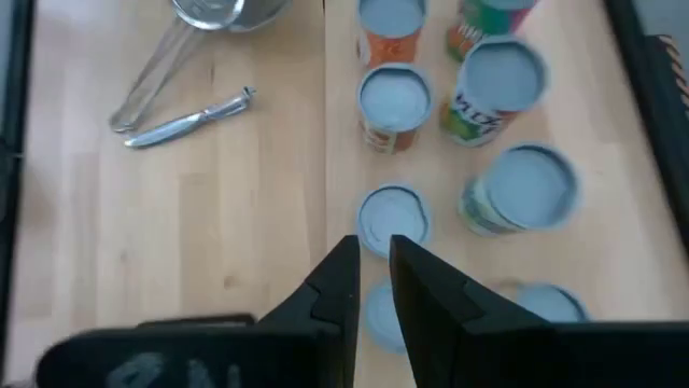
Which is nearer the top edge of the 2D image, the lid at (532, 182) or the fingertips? the lid at (532, 182)
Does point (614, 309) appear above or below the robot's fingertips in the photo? below
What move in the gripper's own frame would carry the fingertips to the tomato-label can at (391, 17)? 3.3 centimetres to the right, then 9.4 centimetres up, then 25.4 centimetres forward
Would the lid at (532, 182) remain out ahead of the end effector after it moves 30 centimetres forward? no
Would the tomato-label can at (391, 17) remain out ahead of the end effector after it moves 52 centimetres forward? no
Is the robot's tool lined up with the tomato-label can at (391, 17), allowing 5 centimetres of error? no
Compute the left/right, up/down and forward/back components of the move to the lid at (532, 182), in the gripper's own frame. 12.6 centimetres to the right, then 2.4 centimetres down, then 14.2 centimetres forward
